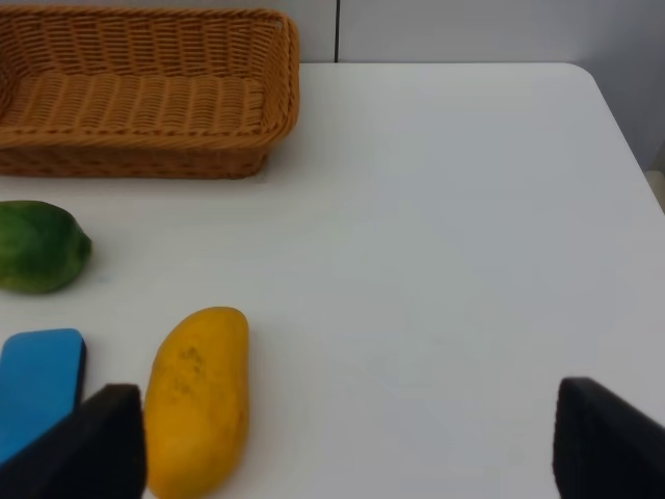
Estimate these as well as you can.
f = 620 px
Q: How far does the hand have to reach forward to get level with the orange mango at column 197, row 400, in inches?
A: 7.6
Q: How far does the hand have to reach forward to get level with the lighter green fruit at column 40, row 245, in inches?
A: 11.5
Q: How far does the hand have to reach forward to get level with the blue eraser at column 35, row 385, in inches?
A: 9.1
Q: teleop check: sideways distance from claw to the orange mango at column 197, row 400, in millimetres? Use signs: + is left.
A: +78
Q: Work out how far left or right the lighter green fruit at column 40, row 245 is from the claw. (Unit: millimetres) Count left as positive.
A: +198
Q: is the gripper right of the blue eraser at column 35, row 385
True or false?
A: True
